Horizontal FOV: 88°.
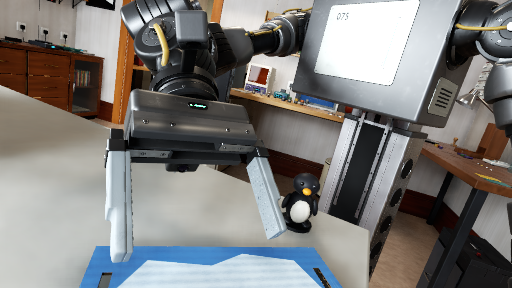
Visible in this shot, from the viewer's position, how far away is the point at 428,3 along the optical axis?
505mm

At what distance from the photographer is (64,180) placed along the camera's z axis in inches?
11.47

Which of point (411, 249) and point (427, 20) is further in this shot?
point (411, 249)

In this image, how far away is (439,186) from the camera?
8.286 ft

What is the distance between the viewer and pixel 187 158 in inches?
9.90

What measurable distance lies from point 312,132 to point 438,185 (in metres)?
1.271

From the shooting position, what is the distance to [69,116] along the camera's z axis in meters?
0.517

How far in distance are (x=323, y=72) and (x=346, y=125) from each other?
0.236m

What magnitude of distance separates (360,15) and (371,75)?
145mm

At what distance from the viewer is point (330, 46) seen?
0.671 meters

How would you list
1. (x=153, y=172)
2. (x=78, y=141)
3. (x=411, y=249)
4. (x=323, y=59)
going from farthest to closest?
(x=411, y=249), (x=323, y=59), (x=78, y=141), (x=153, y=172)

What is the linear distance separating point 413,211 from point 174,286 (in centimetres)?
295.6

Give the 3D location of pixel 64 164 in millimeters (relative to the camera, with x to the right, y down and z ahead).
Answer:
(-234, 25, 326)

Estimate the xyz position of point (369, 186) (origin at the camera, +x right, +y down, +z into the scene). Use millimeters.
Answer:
(334, 125, 788)

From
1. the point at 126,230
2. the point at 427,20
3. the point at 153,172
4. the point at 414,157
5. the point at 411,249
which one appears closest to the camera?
the point at 126,230

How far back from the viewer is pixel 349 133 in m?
0.842

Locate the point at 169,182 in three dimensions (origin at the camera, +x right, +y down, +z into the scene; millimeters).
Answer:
(-111, 49, 343)

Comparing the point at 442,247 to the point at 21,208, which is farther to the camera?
the point at 442,247

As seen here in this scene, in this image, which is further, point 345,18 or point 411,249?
point 411,249

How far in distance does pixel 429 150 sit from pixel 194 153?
1.731m

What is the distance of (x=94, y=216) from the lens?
0.800ft

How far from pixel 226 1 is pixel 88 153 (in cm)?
278.0

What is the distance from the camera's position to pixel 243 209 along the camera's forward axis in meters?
0.318
